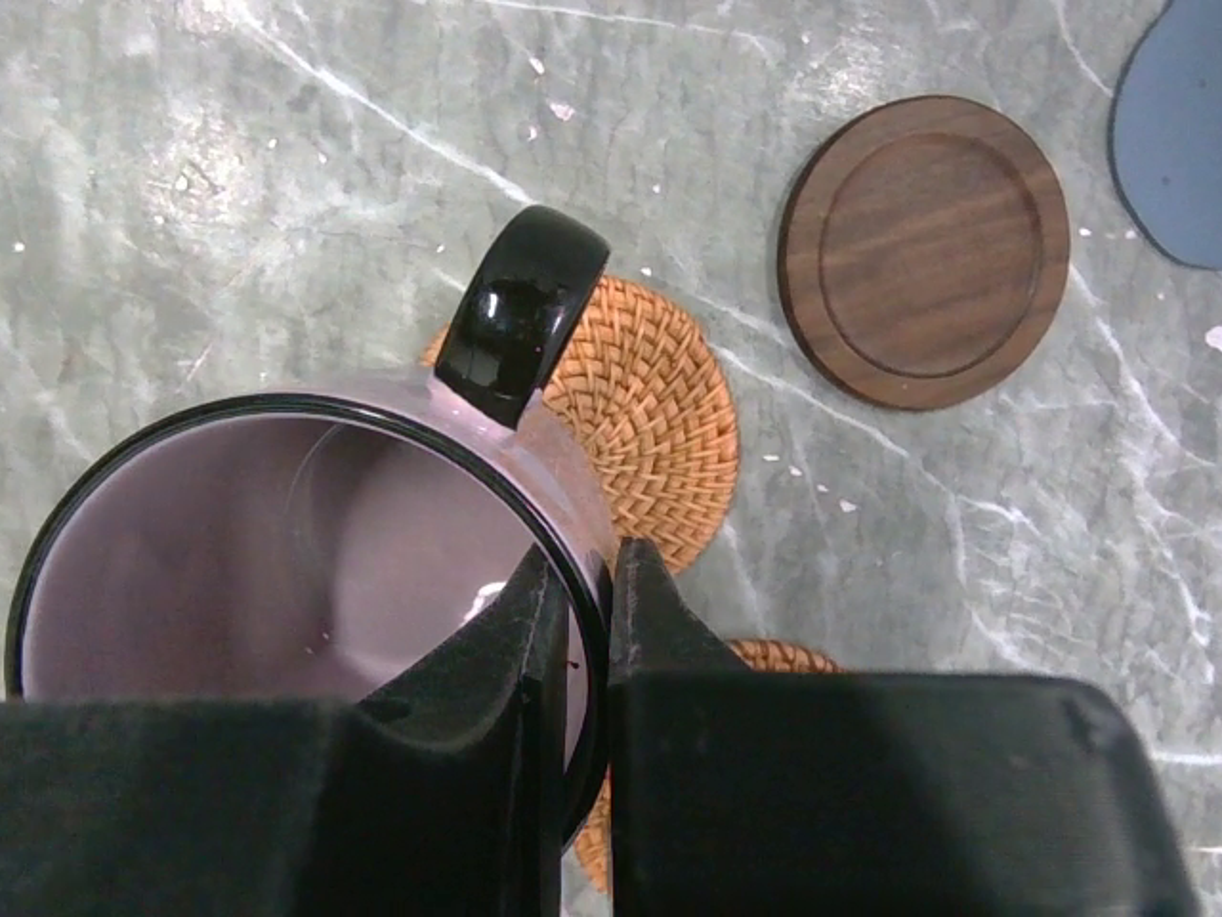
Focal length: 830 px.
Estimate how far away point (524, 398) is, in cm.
13.1
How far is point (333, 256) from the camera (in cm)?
22.5
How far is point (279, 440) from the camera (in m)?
0.169
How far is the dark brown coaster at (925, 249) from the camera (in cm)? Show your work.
Physical size ≈ 8.9 cm
Edges: (923, 96), (923, 409)
Size in pixels = 409 - 96 = 313 px
Distance = focal length · physical size / size in pixels = 830 · 8.9 / 313 = 23.6 cm
